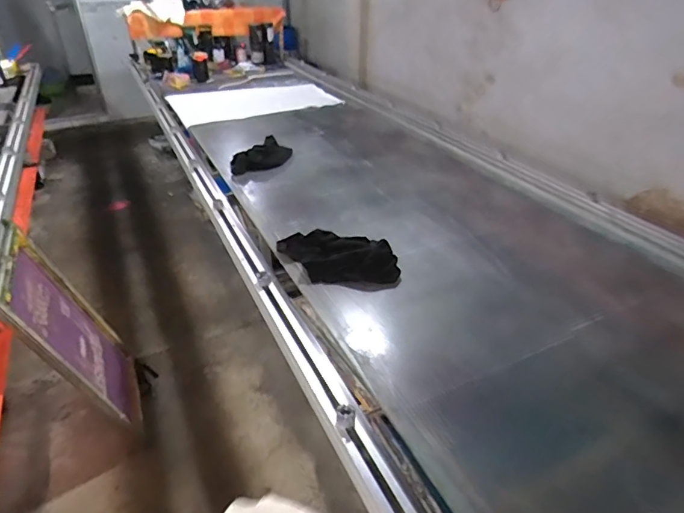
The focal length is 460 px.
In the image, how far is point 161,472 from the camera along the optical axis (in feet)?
5.29

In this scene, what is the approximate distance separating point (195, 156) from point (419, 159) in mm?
935

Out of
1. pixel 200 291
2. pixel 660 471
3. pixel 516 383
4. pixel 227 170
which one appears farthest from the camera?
pixel 200 291

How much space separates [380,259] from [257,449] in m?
0.94

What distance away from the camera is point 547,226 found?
158.6cm

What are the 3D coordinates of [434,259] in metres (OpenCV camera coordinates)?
(0.280, 0.010, 1.389)

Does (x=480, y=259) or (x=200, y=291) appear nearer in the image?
(x=480, y=259)

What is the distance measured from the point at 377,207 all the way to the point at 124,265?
175.3cm

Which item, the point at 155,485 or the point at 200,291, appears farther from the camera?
the point at 200,291

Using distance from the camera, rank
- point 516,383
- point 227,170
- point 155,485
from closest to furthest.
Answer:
point 516,383 → point 155,485 → point 227,170

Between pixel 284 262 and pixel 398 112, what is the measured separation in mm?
1329

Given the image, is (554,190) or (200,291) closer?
(554,190)

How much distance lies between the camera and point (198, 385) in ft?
6.15

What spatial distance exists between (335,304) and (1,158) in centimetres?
165.2

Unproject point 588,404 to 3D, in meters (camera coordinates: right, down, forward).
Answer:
(0.517, 0.311, 0.960)

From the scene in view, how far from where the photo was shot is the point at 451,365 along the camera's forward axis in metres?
1.07

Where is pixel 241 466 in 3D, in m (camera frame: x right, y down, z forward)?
(-0.368, 0.773, 1.683)

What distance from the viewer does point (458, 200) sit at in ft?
5.72

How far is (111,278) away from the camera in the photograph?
2575 millimetres

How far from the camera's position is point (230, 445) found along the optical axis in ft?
5.67

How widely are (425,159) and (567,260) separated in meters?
0.78

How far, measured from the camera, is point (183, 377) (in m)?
1.88

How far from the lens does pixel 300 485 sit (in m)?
1.69
